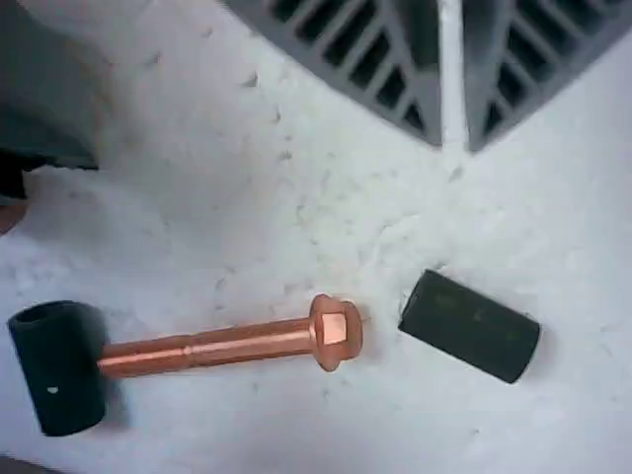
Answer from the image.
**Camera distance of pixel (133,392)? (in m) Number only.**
0.204

